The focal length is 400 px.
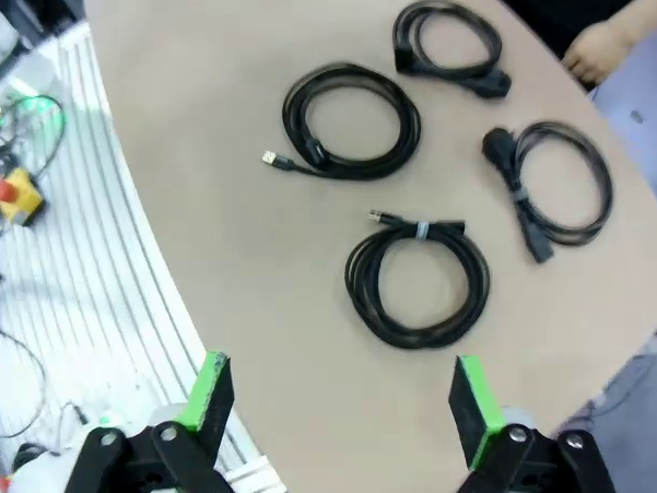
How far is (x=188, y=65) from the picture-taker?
0.48 m

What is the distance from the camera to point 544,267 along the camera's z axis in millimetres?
396

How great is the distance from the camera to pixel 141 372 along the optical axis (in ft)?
1.73

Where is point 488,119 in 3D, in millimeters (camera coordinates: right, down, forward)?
(196, -156, 442)

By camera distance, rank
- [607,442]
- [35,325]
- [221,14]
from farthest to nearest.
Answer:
[607,442], [35,325], [221,14]

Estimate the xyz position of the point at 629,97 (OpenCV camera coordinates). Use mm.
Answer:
(1509, -752, 1465)

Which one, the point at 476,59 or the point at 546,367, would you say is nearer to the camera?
the point at 546,367

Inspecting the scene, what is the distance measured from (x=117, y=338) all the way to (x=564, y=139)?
0.70 metres

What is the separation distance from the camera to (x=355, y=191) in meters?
0.43

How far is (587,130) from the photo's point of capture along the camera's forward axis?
0.44 m

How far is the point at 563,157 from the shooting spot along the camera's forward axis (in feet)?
1.40

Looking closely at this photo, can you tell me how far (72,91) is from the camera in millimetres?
667

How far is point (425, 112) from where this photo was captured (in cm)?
44.8

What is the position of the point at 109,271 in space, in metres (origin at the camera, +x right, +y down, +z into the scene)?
(-0.352, 0.040, 0.568)

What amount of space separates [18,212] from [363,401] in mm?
652

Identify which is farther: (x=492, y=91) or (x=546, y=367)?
(x=492, y=91)

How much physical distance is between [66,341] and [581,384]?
0.74m

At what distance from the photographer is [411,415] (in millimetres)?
366

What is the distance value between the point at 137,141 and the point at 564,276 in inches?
21.49

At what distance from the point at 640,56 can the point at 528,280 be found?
2219 millimetres

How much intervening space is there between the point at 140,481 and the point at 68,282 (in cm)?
62.3

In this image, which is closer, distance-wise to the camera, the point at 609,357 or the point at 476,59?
the point at 609,357

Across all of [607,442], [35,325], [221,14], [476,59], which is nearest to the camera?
[476,59]
